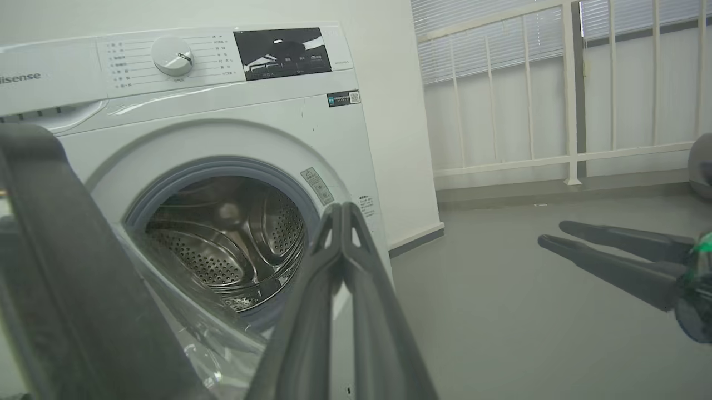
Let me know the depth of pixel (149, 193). I'd estimate 0.420 meters.
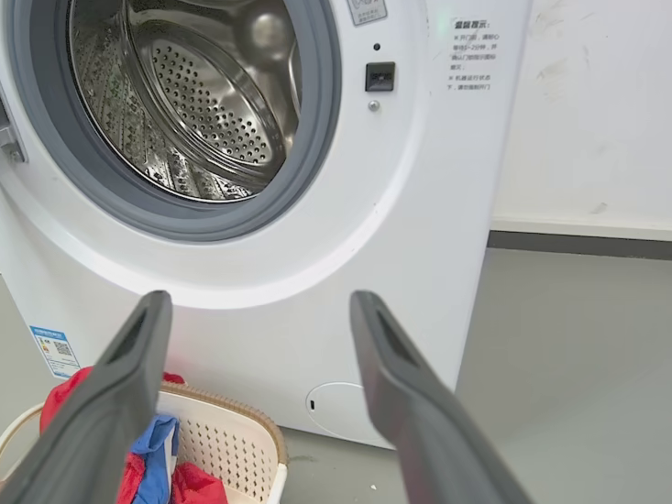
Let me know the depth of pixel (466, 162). I'd estimate 0.384 meters.
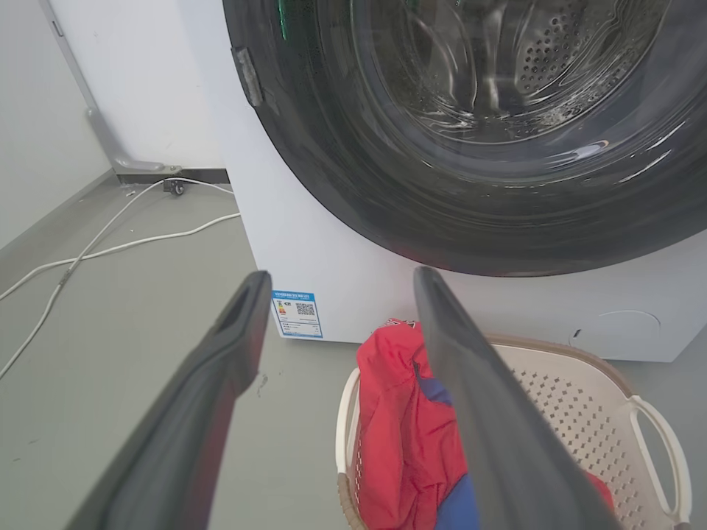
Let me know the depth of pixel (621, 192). I'd estimate 0.320 meters.
